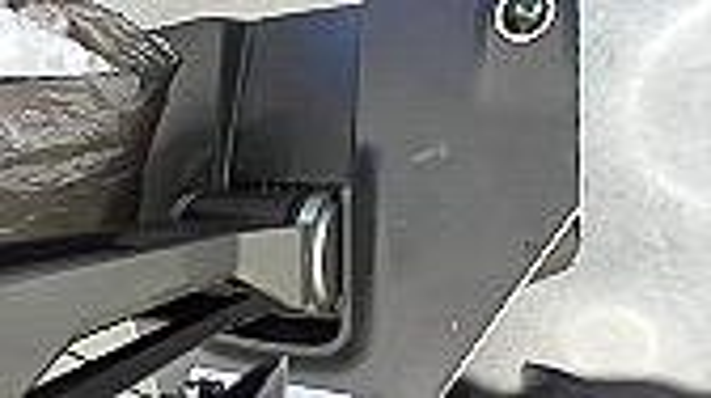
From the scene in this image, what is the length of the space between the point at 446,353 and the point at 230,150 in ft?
1.150

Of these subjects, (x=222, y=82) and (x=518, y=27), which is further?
(x=222, y=82)

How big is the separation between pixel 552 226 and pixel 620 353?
39.0cm

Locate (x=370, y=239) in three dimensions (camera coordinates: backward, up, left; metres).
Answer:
(-0.394, -0.042, -0.016)

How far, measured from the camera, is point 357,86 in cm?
42.5

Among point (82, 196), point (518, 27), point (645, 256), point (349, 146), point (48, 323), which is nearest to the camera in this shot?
point (48, 323)

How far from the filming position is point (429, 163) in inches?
15.55

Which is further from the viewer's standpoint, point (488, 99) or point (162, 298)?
point (488, 99)

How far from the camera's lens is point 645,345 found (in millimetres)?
583

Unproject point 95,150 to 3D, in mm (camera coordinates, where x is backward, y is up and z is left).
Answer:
(-289, 37, 196)

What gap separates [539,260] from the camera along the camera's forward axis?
0.359 metres

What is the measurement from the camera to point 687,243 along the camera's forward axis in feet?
1.830

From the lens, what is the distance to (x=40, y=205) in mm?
281

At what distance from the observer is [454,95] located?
395mm

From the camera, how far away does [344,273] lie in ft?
1.215

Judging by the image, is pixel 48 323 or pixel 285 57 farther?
pixel 285 57

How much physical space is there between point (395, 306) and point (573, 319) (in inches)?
15.15

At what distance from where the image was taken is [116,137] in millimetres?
296

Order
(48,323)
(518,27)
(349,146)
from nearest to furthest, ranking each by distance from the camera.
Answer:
(48,323)
(518,27)
(349,146)

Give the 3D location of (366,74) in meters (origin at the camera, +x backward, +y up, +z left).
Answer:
(-0.422, 0.138, -0.013)

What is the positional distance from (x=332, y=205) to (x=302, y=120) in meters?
0.174

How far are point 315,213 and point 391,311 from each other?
0.134m

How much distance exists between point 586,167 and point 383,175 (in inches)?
14.58
